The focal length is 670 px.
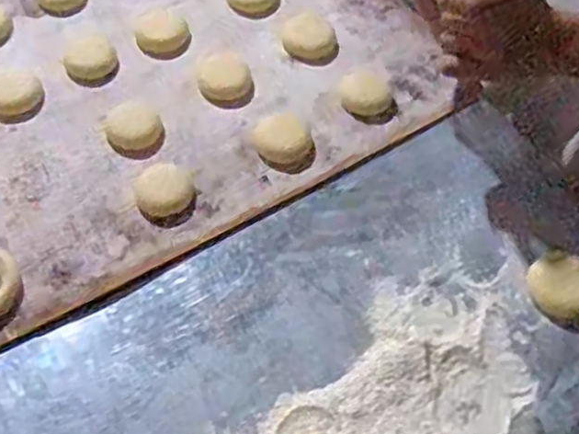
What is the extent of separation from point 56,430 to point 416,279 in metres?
0.325

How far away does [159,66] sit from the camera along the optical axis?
0.708 meters

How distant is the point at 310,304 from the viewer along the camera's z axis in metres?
0.592

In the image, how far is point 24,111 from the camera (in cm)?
65.2

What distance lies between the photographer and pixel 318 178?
65.5cm

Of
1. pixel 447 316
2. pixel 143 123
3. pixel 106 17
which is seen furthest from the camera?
pixel 106 17

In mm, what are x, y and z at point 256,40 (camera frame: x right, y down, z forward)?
(-35, -191, 716)

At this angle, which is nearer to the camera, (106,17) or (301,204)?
(301,204)

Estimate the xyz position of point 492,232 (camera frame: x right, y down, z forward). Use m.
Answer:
(0.190, 0.014, 0.640)

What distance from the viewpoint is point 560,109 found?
2.246 ft

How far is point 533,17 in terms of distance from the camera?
2.214ft

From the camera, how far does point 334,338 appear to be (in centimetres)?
57.4

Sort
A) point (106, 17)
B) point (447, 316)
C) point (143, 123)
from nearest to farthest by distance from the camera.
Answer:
point (447, 316)
point (143, 123)
point (106, 17)

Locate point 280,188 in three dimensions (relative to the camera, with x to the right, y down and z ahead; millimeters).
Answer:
(-9, -28, 644)

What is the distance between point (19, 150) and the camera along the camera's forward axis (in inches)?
24.96

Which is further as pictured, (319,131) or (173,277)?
(319,131)

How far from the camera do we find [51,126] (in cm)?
64.7

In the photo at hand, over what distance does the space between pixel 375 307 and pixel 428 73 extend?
28.0cm

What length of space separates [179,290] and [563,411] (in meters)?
0.330

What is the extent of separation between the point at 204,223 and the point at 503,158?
0.308 metres

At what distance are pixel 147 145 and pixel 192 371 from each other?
22.5cm

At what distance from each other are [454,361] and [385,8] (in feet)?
1.374
